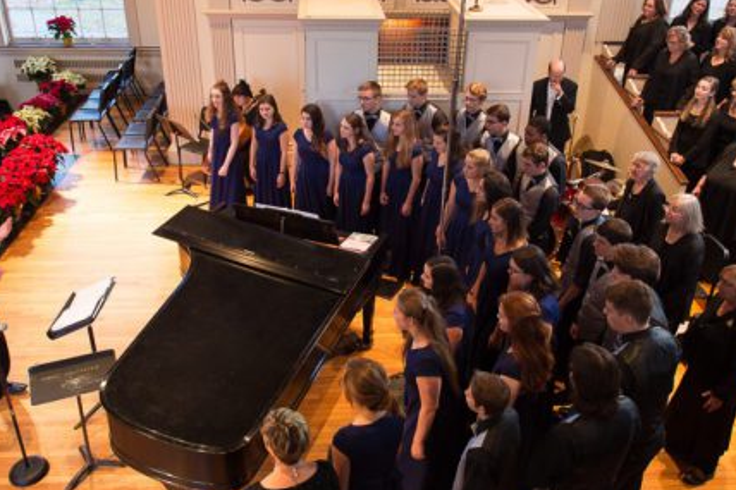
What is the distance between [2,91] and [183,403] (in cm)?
921

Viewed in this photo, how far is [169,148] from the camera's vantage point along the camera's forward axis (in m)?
7.99

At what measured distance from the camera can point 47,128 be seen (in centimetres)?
878

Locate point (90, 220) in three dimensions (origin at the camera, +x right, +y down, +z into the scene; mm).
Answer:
(-2640, -231, 6604)

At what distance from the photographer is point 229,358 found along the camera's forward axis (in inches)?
131

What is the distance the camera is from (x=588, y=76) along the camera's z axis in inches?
291

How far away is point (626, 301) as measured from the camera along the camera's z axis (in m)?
2.90

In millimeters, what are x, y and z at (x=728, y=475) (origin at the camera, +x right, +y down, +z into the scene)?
(2019, 1289, 3995)

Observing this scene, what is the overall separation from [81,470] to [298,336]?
153 centimetres

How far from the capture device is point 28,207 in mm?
6603

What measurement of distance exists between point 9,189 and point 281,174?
7.99ft

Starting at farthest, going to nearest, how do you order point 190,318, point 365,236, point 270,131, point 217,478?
point 270,131 > point 365,236 > point 190,318 > point 217,478

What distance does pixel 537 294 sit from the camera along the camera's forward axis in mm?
3363

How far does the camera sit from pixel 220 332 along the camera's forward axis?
11.5 feet

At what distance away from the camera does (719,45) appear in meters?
5.78

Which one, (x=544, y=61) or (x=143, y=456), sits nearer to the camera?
(x=143, y=456)

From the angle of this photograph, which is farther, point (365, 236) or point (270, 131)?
point (270, 131)

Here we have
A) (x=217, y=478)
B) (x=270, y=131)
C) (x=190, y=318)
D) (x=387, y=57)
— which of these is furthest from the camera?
(x=387, y=57)

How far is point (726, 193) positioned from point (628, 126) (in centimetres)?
191

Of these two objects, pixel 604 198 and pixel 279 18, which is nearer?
pixel 604 198

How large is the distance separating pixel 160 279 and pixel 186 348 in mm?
2425

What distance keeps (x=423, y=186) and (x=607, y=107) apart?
295 centimetres

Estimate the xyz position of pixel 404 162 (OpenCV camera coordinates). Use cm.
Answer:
(27, -61, 511)
